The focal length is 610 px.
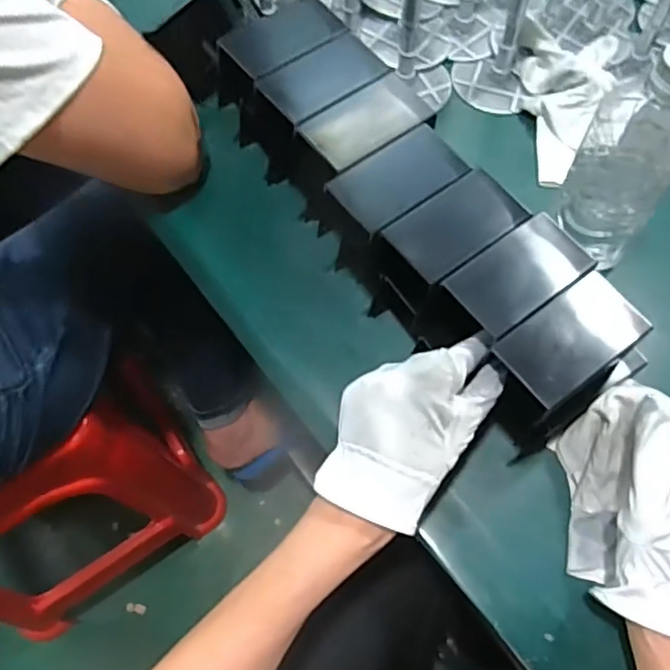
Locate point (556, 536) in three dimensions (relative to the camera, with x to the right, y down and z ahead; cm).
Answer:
(16.3, 14.9, 43.8)

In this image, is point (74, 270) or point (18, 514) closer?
point (74, 270)

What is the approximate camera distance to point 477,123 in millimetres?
625

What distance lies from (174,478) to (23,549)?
371mm

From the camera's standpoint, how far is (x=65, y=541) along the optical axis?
1.174 m

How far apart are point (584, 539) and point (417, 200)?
10.67 inches

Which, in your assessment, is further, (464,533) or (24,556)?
(24,556)

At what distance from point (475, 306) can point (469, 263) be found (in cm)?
3.0

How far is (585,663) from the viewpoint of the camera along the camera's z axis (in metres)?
0.399

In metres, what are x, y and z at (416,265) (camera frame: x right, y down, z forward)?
(0.055, -0.046, 0.410)

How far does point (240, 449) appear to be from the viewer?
3.403 feet

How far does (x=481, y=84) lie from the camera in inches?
24.85

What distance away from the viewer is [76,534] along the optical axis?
118.2 centimetres

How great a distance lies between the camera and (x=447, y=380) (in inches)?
14.98

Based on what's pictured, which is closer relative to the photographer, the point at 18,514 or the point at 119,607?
the point at 18,514

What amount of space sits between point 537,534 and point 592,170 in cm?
28.1

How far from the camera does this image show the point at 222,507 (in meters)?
1.171

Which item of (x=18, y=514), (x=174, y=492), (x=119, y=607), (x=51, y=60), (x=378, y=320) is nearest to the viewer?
(x=51, y=60)

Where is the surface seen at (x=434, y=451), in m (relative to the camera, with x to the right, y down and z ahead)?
(0.062, 0.073, 0.378)

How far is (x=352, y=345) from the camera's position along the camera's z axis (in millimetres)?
508

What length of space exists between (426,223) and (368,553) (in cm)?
22.2

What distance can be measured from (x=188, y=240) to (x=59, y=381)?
0.222 metres

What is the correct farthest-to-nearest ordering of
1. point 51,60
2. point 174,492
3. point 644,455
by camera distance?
1. point 174,492
2. point 51,60
3. point 644,455
